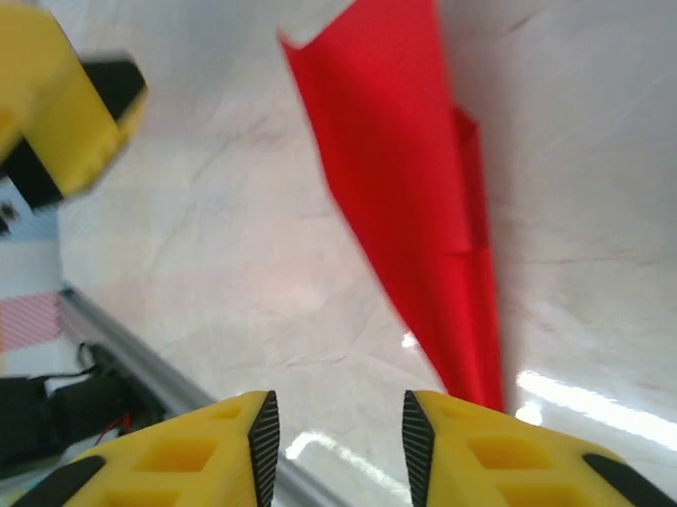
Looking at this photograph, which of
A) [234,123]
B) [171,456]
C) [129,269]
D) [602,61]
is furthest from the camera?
[129,269]

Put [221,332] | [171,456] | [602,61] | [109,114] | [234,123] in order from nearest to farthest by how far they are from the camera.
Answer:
[171,456]
[602,61]
[109,114]
[234,123]
[221,332]

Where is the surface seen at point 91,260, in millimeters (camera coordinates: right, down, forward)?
(-308, 7, 525)

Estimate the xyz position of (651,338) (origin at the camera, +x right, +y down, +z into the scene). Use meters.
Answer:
(0.097, 0.026, 0.126)

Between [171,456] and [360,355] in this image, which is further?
[360,355]

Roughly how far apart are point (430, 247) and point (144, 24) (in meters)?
0.33

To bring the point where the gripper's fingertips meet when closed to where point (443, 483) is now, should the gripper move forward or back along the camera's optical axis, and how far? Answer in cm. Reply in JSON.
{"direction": "back", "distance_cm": 3.1}

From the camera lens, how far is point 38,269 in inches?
25.77

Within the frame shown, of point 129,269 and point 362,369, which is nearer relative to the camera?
point 362,369

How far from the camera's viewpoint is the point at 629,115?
12.3 centimetres

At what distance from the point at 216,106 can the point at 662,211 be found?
0.832 feet

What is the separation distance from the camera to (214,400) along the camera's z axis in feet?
1.09

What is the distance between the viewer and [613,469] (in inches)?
2.28

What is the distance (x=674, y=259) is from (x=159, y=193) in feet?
1.15

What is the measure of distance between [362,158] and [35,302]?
69.4 centimetres

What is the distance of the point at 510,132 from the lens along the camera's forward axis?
0.486 feet

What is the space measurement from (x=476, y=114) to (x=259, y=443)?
136 mm

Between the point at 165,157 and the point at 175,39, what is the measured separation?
9.0 cm

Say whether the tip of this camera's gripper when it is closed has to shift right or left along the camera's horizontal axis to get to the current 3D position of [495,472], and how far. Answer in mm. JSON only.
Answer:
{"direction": "right", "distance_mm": 21}

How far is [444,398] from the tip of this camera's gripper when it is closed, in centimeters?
2.4

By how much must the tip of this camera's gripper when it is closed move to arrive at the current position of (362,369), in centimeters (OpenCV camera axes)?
(1.3, 2.3, 12.0)

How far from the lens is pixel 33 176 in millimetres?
175

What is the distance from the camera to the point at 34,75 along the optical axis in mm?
111

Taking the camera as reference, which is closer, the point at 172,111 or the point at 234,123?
the point at 234,123

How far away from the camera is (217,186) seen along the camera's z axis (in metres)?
0.29

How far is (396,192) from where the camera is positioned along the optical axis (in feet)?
0.57

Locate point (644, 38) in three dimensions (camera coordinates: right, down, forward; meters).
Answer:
(0.090, -0.063, 0.119)
